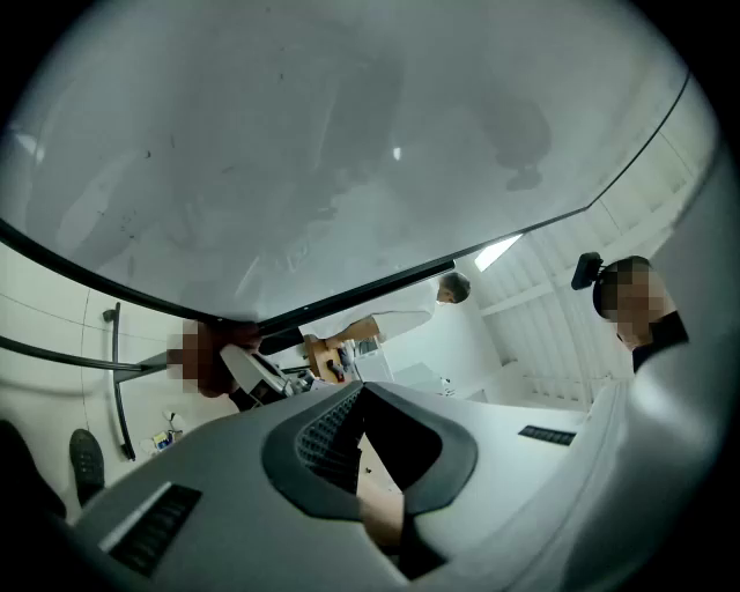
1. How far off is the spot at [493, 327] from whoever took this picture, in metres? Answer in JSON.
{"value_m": 2.326}
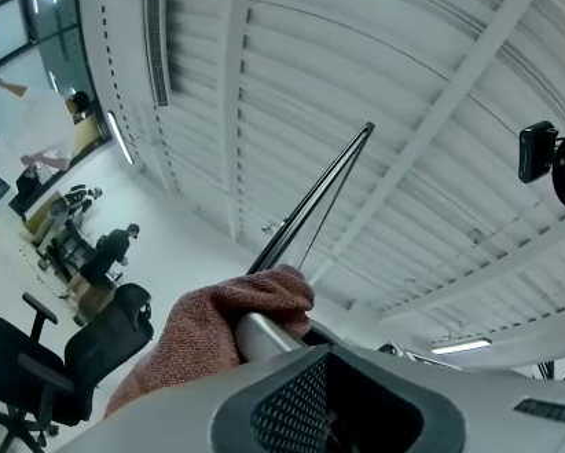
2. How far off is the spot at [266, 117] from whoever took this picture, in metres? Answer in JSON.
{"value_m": 1.930}
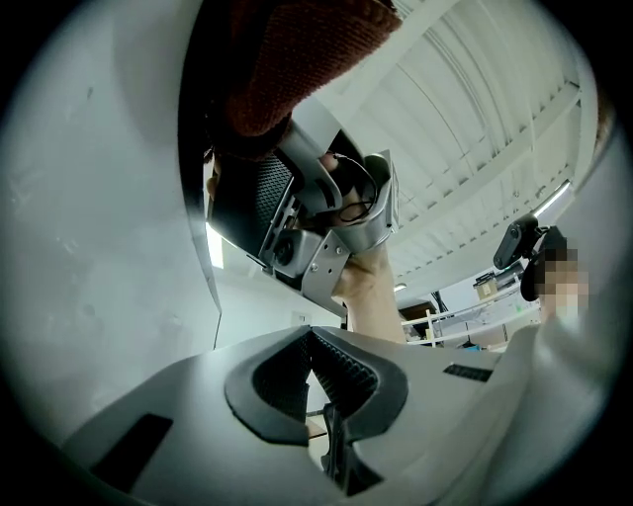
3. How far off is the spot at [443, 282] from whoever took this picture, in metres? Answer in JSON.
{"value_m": 2.653}
